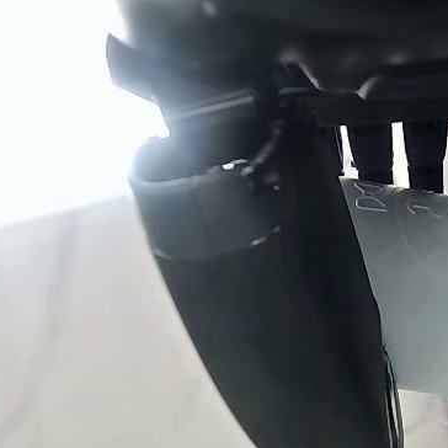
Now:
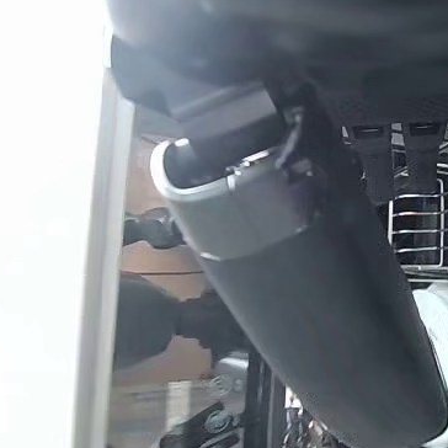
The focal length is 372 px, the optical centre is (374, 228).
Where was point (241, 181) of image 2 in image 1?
moved
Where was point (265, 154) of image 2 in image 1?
moved
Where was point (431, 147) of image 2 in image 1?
on the gripper
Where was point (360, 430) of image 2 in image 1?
moved
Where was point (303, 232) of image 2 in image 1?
moved
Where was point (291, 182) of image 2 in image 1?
moved
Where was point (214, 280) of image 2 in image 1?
moved
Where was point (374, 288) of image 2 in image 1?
on the gripper
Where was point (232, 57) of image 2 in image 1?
on the gripper
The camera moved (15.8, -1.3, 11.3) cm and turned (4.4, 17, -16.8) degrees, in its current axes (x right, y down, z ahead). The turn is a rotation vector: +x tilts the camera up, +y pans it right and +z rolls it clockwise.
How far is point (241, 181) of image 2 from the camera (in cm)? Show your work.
In image 1: it moved, so can't triangulate
Estimated depth ~ 6.0 cm
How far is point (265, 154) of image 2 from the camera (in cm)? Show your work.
In image 1: it moved, so can't triangulate
Estimated depth ~ 6.0 cm
